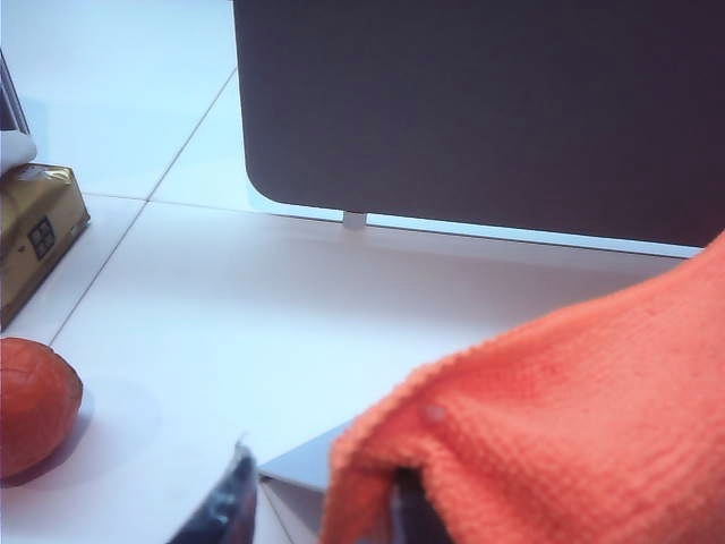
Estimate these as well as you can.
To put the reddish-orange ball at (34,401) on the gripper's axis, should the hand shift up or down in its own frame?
down
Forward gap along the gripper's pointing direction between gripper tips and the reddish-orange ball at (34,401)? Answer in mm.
132
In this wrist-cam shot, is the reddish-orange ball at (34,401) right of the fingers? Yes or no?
No
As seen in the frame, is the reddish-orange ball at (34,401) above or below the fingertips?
Above
